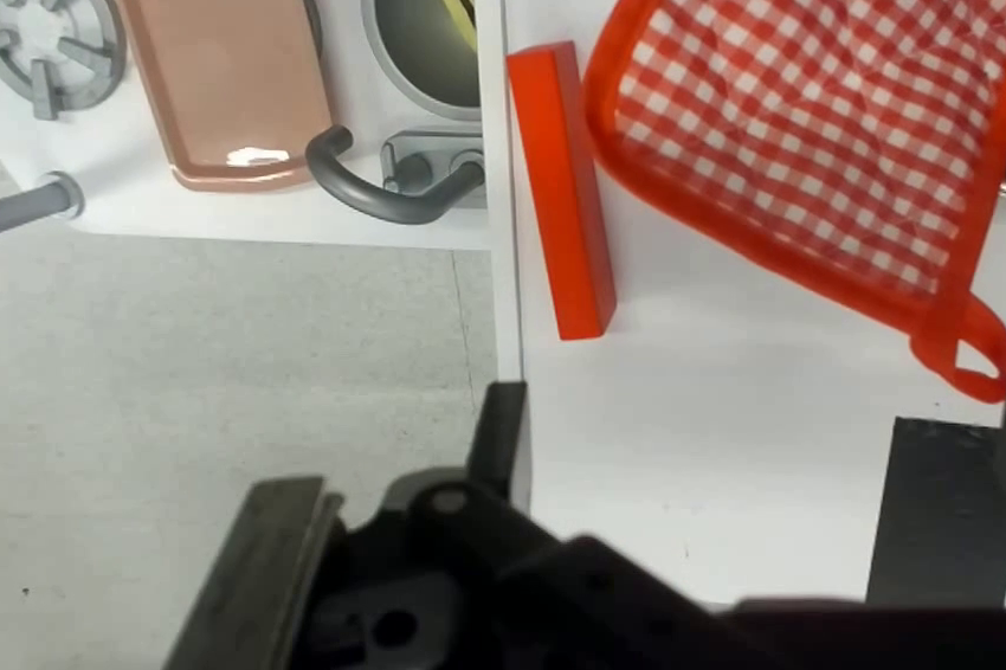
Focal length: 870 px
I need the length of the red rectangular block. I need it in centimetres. 8.9 centimeters
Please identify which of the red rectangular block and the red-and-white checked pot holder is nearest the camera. the red-and-white checked pot holder
